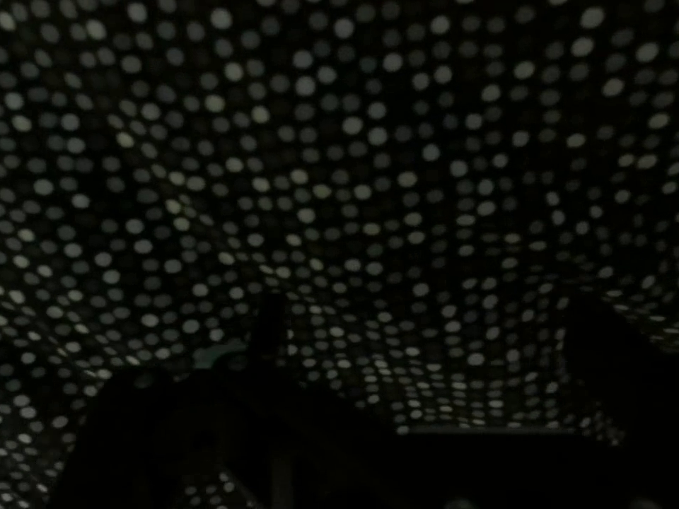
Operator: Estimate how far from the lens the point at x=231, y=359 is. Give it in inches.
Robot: It's roughly 4.5 in from the lens.
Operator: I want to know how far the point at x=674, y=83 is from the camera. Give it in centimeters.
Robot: About 13.9 cm.
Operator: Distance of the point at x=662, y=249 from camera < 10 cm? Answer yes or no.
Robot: No
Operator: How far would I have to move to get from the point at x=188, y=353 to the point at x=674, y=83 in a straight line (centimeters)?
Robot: roughly 16.6 cm
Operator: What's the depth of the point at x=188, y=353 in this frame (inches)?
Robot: 7.0 in from the camera.
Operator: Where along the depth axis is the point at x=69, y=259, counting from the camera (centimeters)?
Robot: 16.4 cm, roughly.
